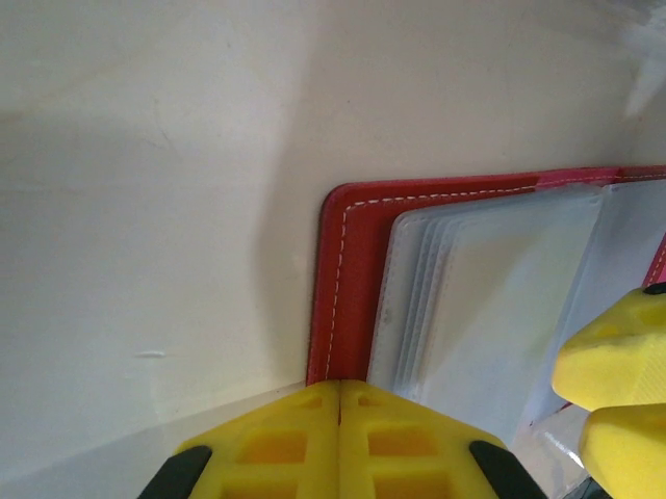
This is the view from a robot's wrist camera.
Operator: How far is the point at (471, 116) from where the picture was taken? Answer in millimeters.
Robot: 84 millimeters
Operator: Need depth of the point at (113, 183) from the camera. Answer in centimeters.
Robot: 5.4 centimeters
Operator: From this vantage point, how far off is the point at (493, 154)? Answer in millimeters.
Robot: 93 millimeters
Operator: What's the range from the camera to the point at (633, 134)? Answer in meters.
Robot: 0.125 meters
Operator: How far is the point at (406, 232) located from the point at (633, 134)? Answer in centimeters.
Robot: 9.7 centimeters
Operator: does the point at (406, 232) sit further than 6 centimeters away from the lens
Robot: yes
